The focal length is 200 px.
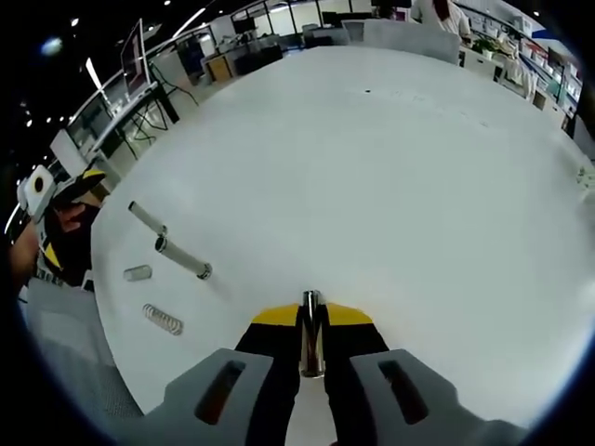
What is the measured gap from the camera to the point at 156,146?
1.267 feet

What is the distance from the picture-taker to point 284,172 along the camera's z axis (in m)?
0.206

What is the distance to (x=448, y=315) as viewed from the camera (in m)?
0.100

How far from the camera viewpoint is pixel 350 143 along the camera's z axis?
21.4cm

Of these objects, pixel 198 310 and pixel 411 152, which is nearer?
pixel 198 310

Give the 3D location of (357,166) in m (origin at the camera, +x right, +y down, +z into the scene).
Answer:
(0.052, -0.054, 0.190)

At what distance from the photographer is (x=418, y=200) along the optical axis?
0.156 metres

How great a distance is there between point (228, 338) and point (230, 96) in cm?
55.7

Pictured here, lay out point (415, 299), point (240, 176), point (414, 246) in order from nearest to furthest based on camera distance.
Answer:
1. point (415, 299)
2. point (414, 246)
3. point (240, 176)

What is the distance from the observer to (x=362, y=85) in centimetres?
32.0

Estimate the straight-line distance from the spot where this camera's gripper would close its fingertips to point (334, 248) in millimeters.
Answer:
49

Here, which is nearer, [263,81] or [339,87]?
[339,87]

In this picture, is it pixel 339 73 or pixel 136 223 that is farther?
pixel 339 73

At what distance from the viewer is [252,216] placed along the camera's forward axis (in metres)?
0.181

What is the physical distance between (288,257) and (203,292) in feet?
0.275

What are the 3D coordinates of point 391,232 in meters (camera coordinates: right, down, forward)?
(0.068, 0.010, 0.145)

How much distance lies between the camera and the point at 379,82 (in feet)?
1.056

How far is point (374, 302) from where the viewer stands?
0.120 meters

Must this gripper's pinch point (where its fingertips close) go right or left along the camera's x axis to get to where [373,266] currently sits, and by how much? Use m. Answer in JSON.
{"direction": "right", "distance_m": 0.045}

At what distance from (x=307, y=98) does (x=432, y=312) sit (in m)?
0.366

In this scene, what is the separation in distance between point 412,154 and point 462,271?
13.5 centimetres

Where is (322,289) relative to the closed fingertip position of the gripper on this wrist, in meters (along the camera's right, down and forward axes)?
(0.008, -0.013, 0.007)

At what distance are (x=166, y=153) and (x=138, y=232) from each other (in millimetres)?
204

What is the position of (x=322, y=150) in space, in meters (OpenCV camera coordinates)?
(0.019, -0.079, 0.214)

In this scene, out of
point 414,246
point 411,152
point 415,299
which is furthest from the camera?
point 411,152

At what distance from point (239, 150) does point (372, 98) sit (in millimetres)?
233

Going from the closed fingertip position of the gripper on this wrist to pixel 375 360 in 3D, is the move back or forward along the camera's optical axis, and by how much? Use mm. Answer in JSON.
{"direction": "back", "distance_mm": 74}
